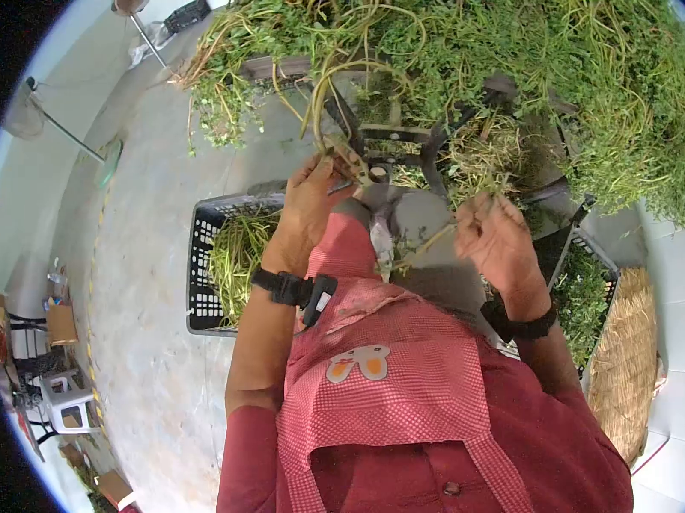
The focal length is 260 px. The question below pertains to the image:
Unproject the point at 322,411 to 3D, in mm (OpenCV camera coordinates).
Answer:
(-20, 124, 186)

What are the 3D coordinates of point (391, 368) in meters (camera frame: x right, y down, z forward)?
(0.043, 0.102, 0.220)

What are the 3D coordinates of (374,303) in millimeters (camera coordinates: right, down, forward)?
(45, 66, 366)

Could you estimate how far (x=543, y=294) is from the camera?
23.7cm

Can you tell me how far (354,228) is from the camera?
0.516 m

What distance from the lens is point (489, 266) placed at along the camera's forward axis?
0.890 ft

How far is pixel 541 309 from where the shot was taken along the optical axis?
240 mm

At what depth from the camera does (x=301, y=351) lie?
369 millimetres

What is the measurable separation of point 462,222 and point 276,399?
0.936ft

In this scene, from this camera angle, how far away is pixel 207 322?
81.6 cm

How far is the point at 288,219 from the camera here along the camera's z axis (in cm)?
30.7

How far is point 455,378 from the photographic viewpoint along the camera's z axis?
0.669 feet

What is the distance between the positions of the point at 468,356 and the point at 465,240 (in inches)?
4.66

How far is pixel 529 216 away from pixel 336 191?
40.97 inches

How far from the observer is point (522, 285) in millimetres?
242
